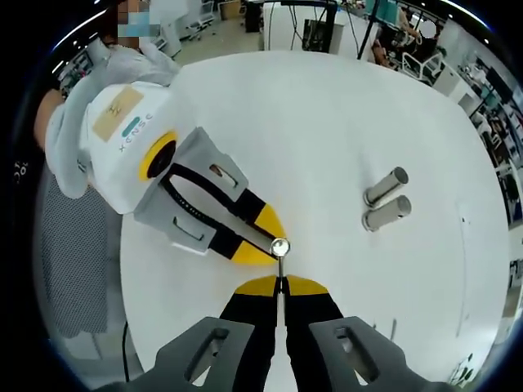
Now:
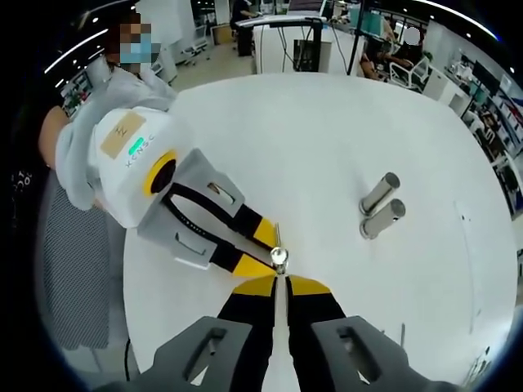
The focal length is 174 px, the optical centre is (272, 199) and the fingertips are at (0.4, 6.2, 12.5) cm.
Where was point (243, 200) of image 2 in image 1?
[247, 184]
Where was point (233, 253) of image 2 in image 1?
[232, 239]
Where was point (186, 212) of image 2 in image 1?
[186, 195]
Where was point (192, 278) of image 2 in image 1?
[190, 263]
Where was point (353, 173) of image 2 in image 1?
[359, 161]
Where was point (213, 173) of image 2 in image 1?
[216, 154]
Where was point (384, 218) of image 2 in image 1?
[389, 213]
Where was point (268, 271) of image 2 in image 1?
[268, 261]
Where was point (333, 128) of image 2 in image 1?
[341, 112]
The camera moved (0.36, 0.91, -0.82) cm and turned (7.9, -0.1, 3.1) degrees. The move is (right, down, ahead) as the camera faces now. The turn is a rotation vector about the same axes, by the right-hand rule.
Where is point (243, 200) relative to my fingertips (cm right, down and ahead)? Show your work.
Match in image 1: (247, 184)
Lens distortion: small
With the camera's turn undone = (247, 184) rotated by (-7.9, 0.1, -3.1) degrees = (247, 209)
Parallax in y = 209 - 200 = 9 px, too small to triangulate
Depth by eye ≈ 14.6 cm
Right of the camera = (x - centre x) · depth / focal length = (243 - 272) · 14.6 / 174 = -2.4 cm
Down from the camera = (y - centre y) · depth / focal length = (200 - 199) · 14.6 / 174 = 0.1 cm
Offset = (right, down, depth) - fingertips = (-2.4, 0.1, 14.6) - (0.4, 6.2, 12.5) = (-2.8, -6.1, 2.1) cm
Would closing now pinch that exact spot? no
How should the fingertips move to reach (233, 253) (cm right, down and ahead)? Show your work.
Match in image 1: (232, 239)
Lens distortion: too large to triangulate
Depth by eye ≈ 13.5 cm
Right of the camera ≈ -3.2 cm
Down from the camera ≈ 4.5 cm
Offset = (right, down, depth) - fingertips = (-3.2, 4.5, 13.5) - (0.4, 6.2, 12.5) = (-3.6, -1.7, 1.0) cm
Would closing now pinch that exact spot? maybe
